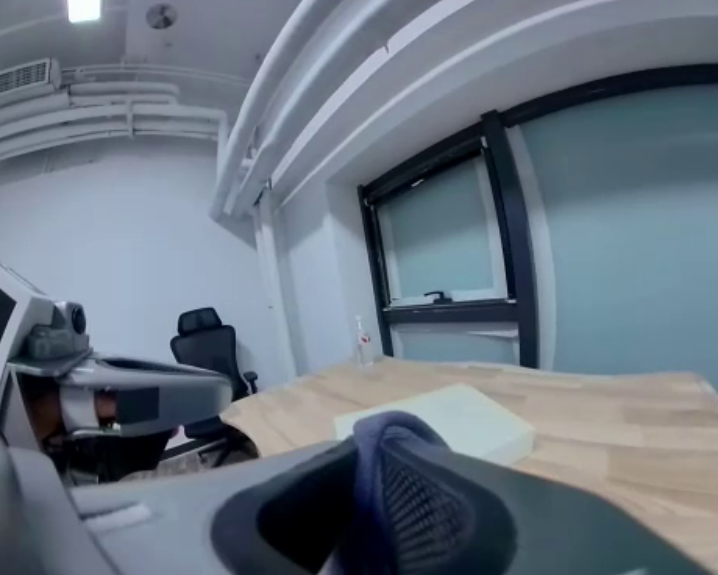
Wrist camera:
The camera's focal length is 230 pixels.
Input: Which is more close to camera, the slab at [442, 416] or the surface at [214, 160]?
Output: The slab at [442, 416]
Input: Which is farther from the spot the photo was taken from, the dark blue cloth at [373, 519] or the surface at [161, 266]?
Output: The surface at [161, 266]
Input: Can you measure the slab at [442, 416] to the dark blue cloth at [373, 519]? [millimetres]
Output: Around 387 mm
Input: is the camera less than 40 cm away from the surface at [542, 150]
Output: No
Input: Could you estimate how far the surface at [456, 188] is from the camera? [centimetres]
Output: Around 117.6 cm
